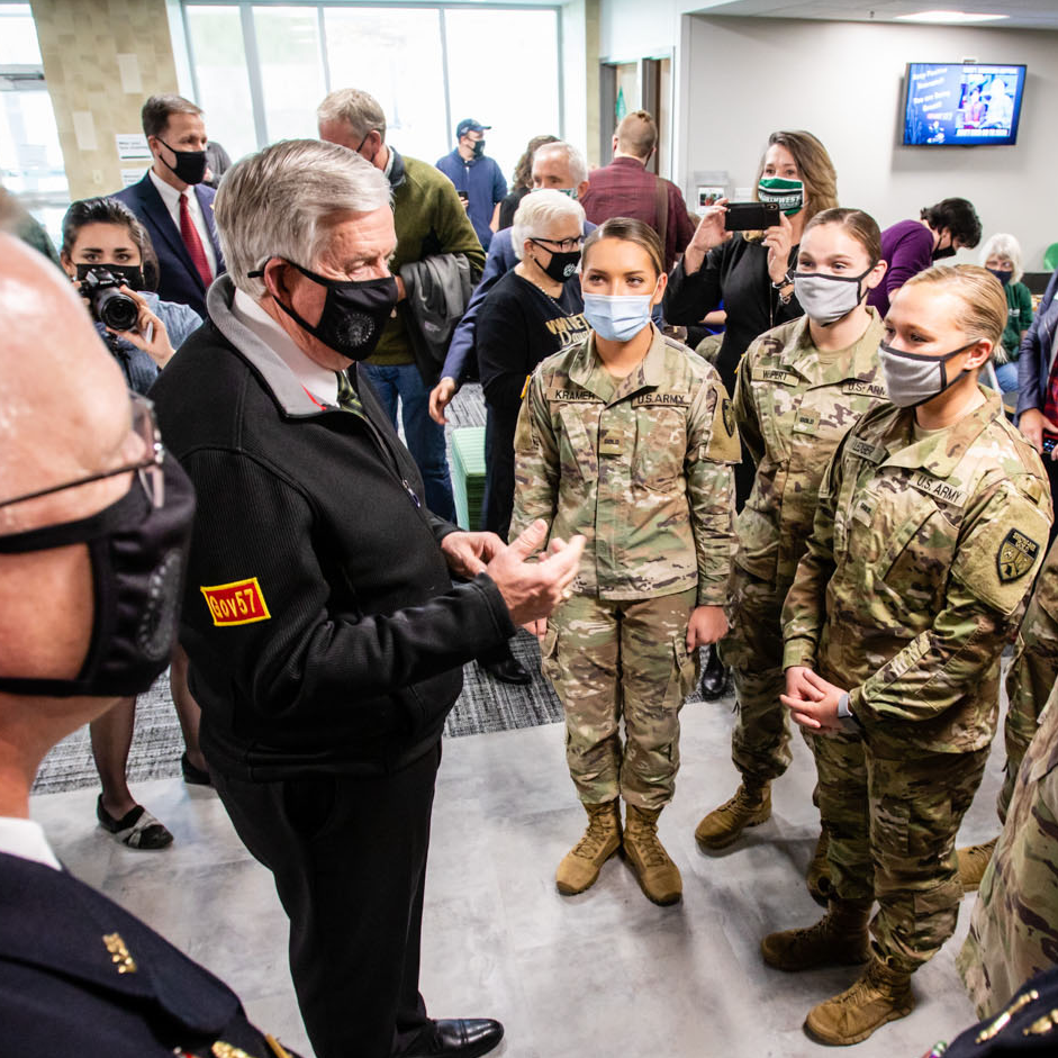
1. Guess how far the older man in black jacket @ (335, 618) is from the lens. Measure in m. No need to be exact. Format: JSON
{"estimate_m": 1.72}
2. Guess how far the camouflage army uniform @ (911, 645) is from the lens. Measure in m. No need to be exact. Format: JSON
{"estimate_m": 2.14}
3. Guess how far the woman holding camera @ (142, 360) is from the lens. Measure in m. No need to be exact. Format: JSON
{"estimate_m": 2.90}
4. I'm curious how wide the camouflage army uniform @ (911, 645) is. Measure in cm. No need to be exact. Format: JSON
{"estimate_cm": 43}
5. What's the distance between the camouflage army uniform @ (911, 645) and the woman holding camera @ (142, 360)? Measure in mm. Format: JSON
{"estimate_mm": 2111}
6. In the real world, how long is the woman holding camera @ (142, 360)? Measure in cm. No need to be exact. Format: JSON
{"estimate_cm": 171}
